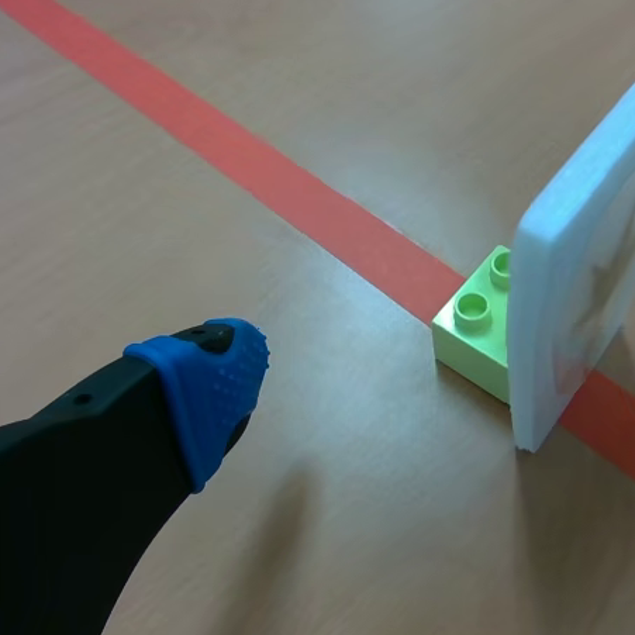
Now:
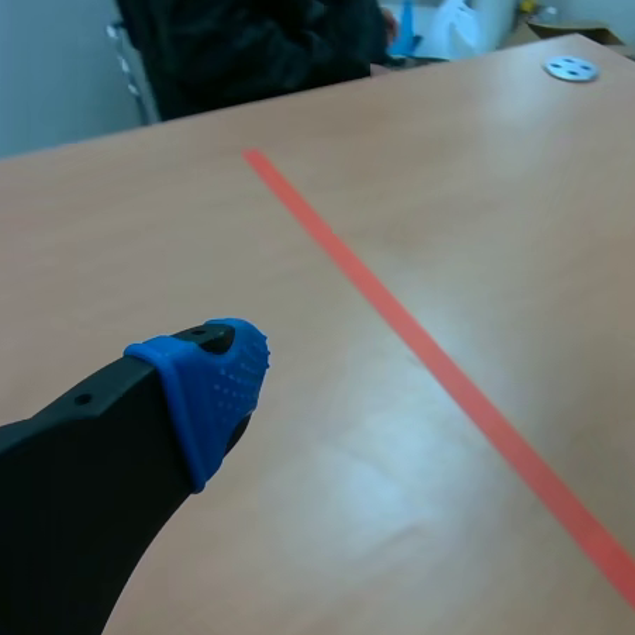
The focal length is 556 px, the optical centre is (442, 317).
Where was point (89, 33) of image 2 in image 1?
out of view
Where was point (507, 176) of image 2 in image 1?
out of view
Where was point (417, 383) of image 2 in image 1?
[304, 293]
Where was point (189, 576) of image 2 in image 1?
out of view
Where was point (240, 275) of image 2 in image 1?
out of view
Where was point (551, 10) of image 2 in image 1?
out of view
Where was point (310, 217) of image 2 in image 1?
[21, 1]
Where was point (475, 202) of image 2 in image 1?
out of view
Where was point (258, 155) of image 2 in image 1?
out of view
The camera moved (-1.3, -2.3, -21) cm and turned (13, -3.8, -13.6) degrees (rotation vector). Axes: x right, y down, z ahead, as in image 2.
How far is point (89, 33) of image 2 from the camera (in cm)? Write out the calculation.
Same point in image 1: out of view, so can't triangulate
Depth by eye ≈ 84.6 cm
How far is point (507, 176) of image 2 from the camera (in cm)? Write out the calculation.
Same point in image 1: out of view, so can't triangulate
Depth by eye ≈ 52.5 cm
